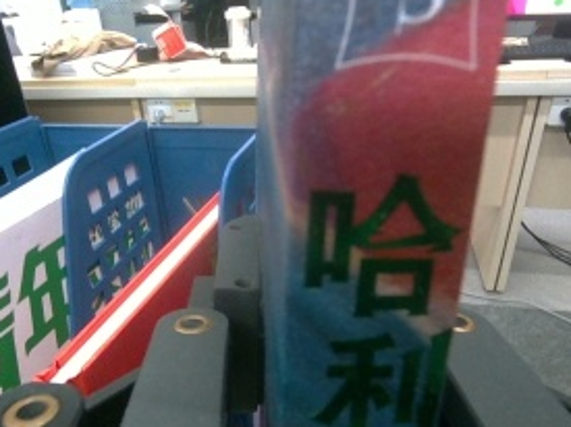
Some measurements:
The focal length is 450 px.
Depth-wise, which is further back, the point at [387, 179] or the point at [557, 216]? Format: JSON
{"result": "point at [557, 216]"}

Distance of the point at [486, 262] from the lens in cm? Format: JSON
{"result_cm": 160.2}

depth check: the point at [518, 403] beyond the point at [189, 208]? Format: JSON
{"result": false}

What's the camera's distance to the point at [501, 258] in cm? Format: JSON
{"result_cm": 153.2}

